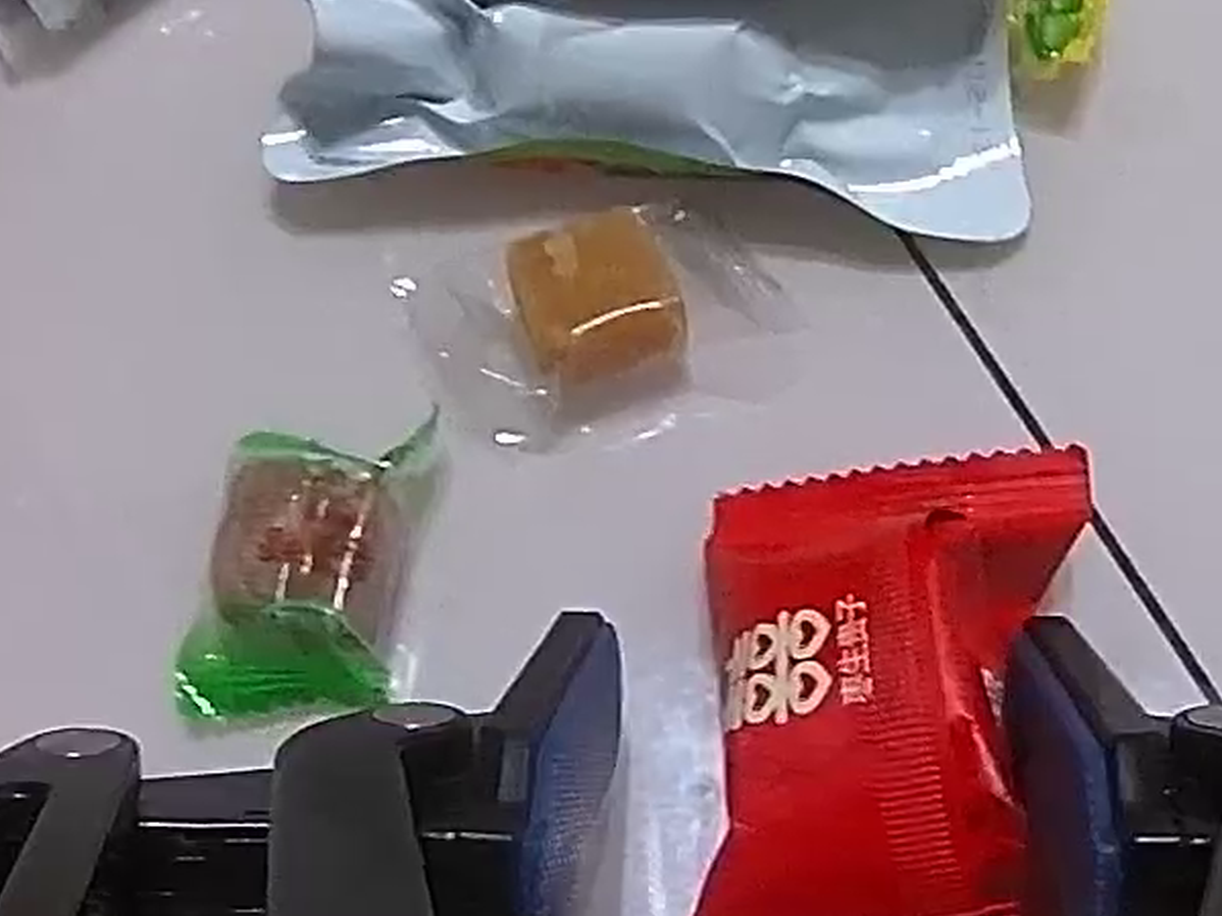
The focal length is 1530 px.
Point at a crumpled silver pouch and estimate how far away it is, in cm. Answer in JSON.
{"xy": [651, 76], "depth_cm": 21.5}
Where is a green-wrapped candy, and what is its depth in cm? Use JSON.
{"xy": [298, 570], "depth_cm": 17.5}
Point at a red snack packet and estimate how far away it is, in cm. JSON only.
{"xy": [886, 713], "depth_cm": 15.4}
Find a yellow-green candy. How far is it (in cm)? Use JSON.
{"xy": [1059, 5], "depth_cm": 24.0}
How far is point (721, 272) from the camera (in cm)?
21.9
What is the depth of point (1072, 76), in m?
0.247
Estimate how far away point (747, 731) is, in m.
0.157
